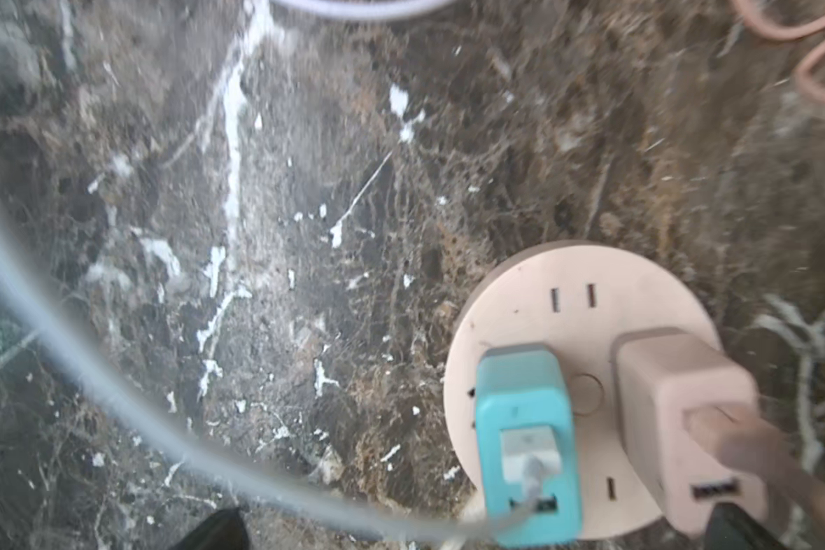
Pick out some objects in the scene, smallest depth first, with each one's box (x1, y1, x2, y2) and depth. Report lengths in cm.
1. blue power adapter: [474, 346, 583, 547]; 12.1 cm
2. pink charger: [614, 330, 768, 536]; 12.2 cm
3. round pink power strip: [444, 241, 721, 540]; 16.4 cm

